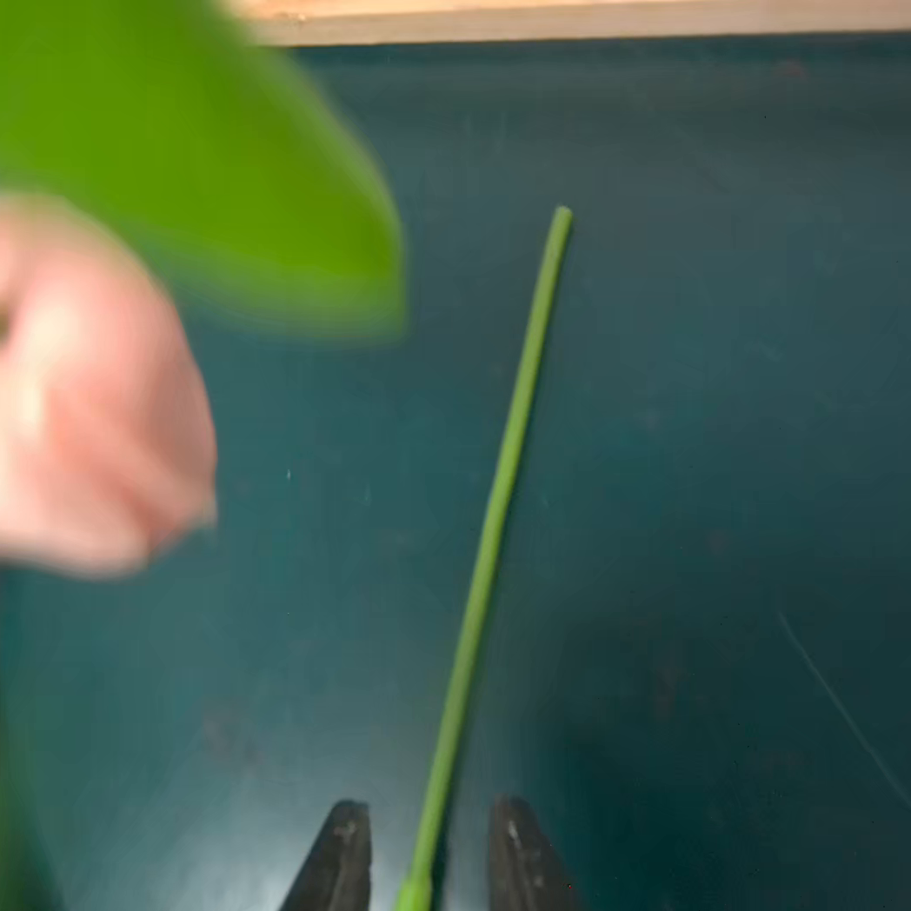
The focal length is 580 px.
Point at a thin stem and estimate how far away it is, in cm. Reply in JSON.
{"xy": [481, 588], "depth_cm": 15.0}
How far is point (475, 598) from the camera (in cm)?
14.9
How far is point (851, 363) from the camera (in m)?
0.140
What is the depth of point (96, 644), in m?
0.176
